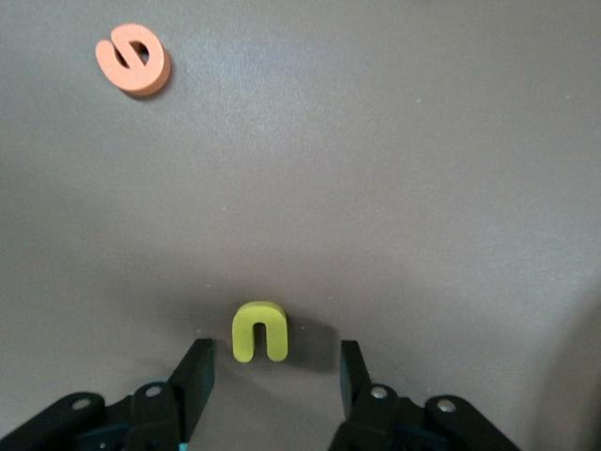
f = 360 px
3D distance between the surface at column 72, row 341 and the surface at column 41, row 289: 2.6cm
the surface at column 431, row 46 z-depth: 15.5cm
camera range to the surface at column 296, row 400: 16.3cm
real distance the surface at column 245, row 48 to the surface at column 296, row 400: 15.6cm
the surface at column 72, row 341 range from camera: 15.8cm
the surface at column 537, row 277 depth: 16.3cm
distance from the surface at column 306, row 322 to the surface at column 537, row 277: 10.6cm
